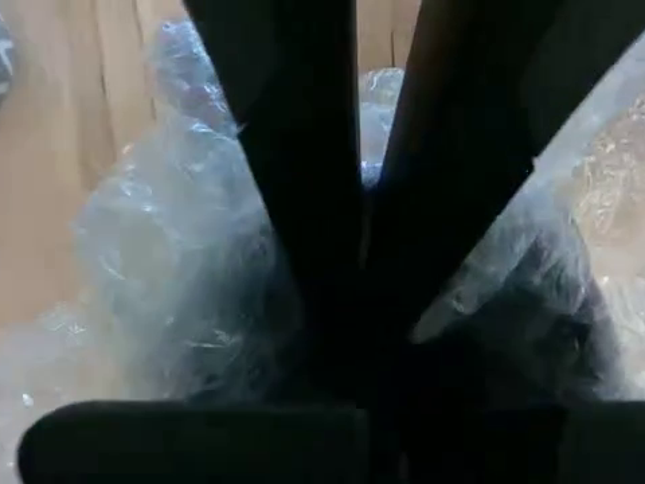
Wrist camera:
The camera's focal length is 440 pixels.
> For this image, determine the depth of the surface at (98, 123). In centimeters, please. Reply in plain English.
The camera is separated from the surface at (98, 123) by 14.0 centimeters.
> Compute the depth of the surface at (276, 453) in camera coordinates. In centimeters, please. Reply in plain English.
Looking through the camera, the surface at (276, 453) is about 3.5 centimeters away.
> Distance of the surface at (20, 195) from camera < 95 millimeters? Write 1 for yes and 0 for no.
0
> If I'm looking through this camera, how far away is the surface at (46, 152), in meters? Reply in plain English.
Measured from the camera, the surface at (46, 152) is 0.140 meters away.
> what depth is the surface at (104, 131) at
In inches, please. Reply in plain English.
Looking through the camera, the surface at (104, 131) is about 5.5 inches away.
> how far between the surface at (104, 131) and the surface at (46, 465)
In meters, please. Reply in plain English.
The segment joining the surface at (104, 131) and the surface at (46, 465) has a length of 0.124 meters.
